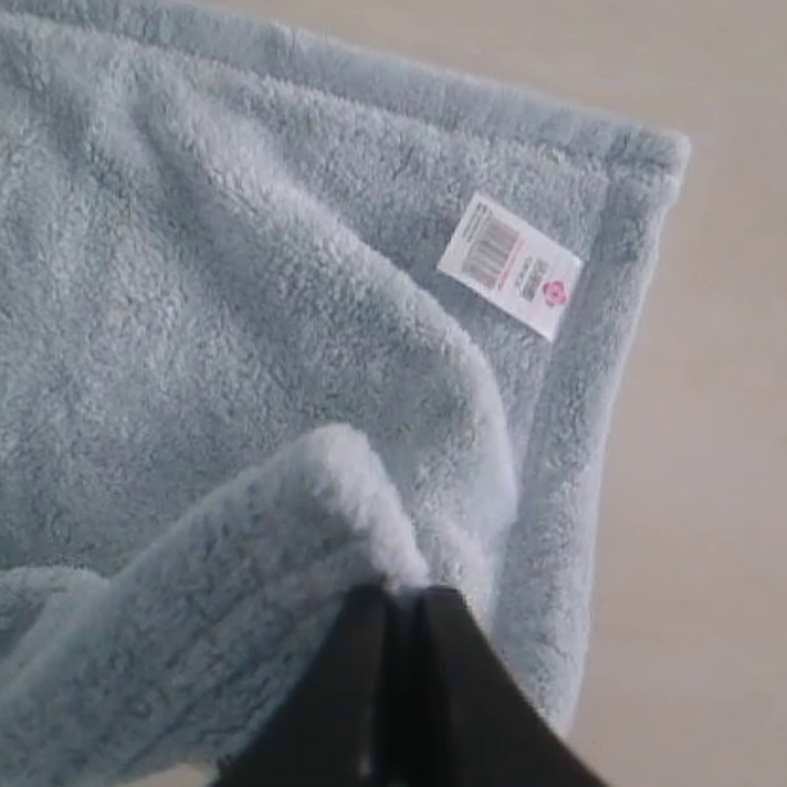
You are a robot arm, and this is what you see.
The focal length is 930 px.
**Question:** gripper aperture needed for the white label? No need to be exact.
**Answer:** Roughly 3 centimetres

**Question:** What would the white label measure tip to tip? No need to be exact.
**Answer:** Roughly 5 centimetres

**Question:** I want to know how far the white label is from the camera. No need to be exact.
**Answer:** Roughly 32 centimetres

**Question:** how far apart the towel at (x=93, y=336) and the white label at (x=510, y=267)
No need to be exact.
**Answer:** Roughly 14 centimetres

**Question:** Can you tell how far the towel is from the camera? No need to be exact.
**Answer:** Roughly 30 centimetres

